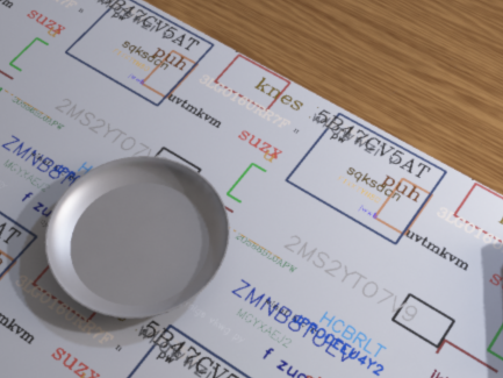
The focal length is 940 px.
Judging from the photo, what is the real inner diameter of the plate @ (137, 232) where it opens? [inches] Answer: 6.7
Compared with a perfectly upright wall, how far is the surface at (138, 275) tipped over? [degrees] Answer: 90
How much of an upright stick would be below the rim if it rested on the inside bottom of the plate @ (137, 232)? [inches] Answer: 0.7
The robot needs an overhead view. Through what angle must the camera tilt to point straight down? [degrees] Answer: 31
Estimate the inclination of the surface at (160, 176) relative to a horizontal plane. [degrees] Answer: 32
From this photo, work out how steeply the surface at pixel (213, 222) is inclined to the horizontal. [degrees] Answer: 30
